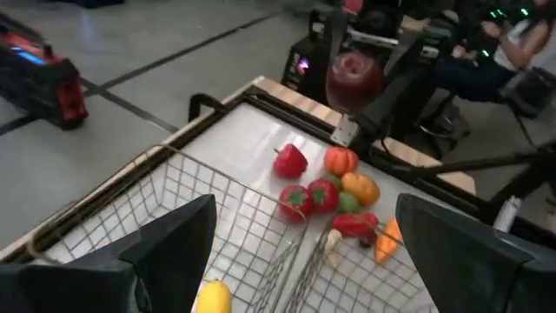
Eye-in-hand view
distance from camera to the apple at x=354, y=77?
Its depth is about 31.3 centimeters.
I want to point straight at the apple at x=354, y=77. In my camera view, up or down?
Move up in the image.
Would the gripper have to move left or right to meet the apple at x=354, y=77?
Right for the apple at x=354, y=77.
